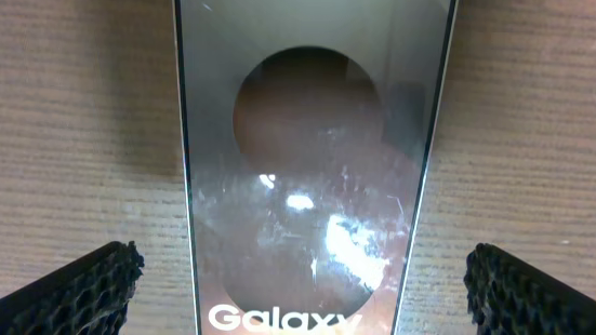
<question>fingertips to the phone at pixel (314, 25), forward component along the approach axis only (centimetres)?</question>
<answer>3.1</answer>
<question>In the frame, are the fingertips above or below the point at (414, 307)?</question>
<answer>above</answer>
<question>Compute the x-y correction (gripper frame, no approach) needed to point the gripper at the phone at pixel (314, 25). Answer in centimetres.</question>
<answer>0.4 right / 5.8 up</answer>
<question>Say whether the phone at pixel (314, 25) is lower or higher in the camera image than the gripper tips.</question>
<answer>higher</answer>
